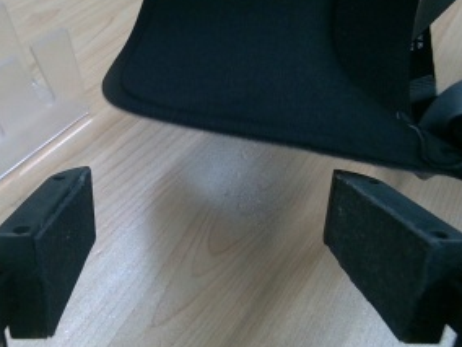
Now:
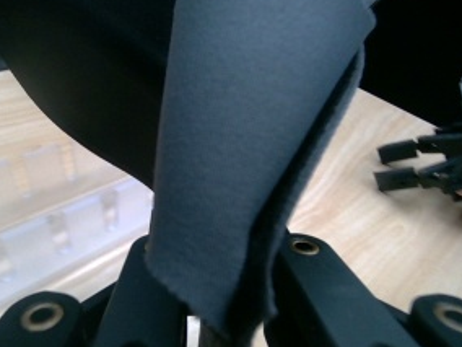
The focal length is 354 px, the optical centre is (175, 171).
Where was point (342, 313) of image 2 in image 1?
on the gripper
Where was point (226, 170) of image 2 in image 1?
moved
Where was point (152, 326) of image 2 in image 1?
on the gripper
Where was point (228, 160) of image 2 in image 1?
moved
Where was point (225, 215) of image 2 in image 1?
moved
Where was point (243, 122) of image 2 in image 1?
moved
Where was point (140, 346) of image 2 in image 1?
on the gripper
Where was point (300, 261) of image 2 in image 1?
on the gripper
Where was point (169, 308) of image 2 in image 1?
on the gripper
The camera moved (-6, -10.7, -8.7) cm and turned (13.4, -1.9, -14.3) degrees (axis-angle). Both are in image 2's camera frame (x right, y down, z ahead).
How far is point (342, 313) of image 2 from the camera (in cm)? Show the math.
Match in image 1: it moves with the camera, so can't triangulate
Depth by eye ≈ 5.7 cm
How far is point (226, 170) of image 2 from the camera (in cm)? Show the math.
Match in image 1: it moved, so can't triangulate
Depth by eye ≈ 6.2 cm
